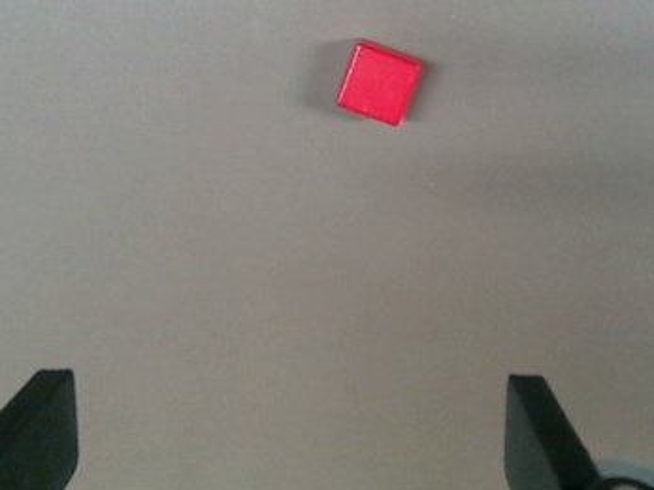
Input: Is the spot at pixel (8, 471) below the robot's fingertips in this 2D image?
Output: Yes.
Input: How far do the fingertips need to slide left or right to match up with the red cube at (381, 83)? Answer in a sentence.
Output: With respect to the gripper tips, the lateral displacement of the red cube at (381, 83) is 4.2 centimetres right.
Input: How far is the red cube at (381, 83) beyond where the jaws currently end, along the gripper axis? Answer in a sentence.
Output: The approach-axis offset between the TCP and the red cube at (381, 83) is 38.6 centimetres.
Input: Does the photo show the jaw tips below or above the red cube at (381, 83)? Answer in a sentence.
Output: The jaw tips appear below the red cube at (381, 83) in the photo.
